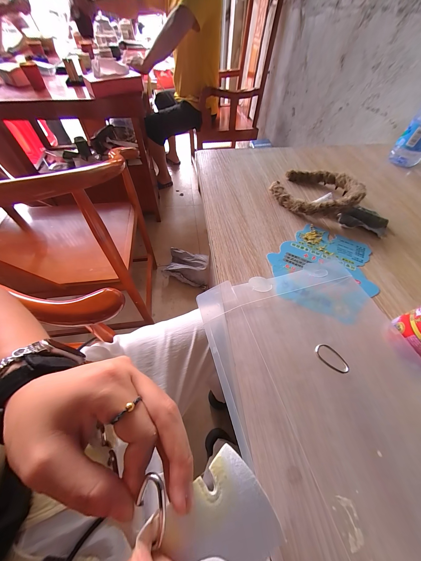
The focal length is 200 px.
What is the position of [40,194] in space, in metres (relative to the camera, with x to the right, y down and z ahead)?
(-0.277, -0.141, 0.324)

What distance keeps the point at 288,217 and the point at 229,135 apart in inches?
63.36

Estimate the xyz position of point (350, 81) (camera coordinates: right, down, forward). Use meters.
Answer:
(0.525, -0.746, 0.744)

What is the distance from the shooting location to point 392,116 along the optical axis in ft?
2.009

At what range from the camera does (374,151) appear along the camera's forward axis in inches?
22.72

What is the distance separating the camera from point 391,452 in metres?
0.193

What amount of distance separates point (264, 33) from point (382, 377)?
79.40 inches

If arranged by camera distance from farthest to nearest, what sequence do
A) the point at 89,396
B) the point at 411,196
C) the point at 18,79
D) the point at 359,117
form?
1. the point at 18,79
2. the point at 359,117
3. the point at 411,196
4. the point at 89,396

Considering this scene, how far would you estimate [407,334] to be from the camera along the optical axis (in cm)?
22.7

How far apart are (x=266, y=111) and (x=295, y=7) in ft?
1.848

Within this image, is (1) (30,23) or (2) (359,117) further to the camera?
(1) (30,23)

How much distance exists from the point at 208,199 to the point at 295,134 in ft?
3.741

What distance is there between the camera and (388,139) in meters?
0.622

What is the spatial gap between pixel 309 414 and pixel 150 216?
1451mm

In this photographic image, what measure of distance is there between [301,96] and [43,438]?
1.605m

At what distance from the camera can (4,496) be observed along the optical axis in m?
0.183

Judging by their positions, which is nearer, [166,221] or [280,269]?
[280,269]

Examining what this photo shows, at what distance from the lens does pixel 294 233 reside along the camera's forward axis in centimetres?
35.4

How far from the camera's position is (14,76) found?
0.773m

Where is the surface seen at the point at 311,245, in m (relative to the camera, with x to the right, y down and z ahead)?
(0.171, -0.059, 0.337)

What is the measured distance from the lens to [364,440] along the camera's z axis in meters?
0.197

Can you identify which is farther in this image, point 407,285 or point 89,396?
point 407,285

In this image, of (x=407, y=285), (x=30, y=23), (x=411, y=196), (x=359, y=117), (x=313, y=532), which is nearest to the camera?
(x=313, y=532)
